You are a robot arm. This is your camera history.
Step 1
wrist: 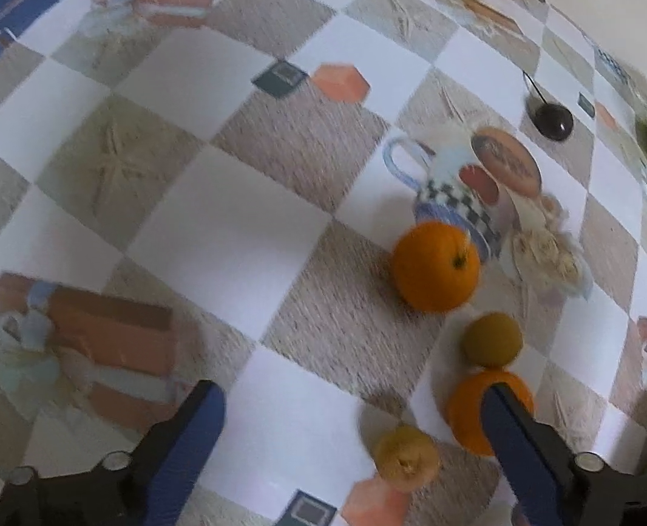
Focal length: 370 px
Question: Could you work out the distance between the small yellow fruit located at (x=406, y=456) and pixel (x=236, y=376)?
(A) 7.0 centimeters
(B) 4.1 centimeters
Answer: A

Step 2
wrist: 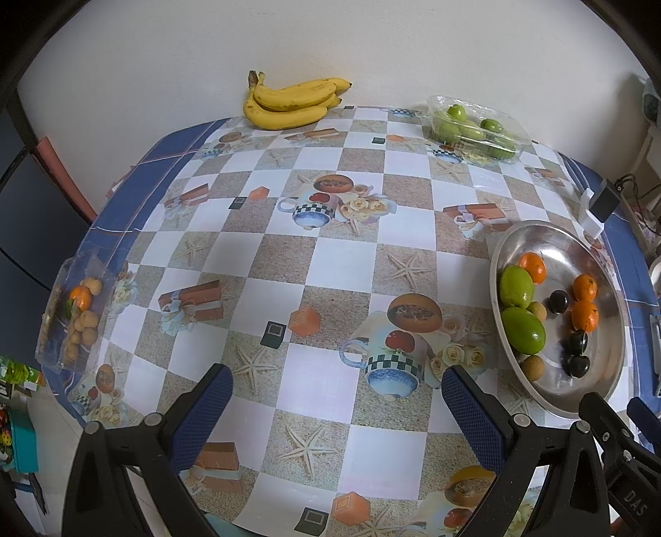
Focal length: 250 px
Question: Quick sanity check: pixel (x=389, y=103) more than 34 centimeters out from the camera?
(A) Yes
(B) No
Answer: A

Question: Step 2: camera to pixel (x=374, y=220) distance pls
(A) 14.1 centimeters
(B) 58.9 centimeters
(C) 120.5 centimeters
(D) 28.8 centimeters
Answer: D

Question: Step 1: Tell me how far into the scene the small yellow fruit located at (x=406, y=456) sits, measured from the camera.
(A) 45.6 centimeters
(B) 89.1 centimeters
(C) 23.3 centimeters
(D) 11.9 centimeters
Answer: D

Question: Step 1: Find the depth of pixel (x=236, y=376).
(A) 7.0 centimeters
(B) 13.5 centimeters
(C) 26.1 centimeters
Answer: B

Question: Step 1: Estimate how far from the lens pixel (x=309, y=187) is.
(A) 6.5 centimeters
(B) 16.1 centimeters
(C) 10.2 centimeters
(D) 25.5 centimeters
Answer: B

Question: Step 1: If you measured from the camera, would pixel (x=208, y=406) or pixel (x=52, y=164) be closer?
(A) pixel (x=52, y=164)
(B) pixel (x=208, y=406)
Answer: B

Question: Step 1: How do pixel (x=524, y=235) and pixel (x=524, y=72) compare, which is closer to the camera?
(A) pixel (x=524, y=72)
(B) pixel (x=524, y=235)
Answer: B

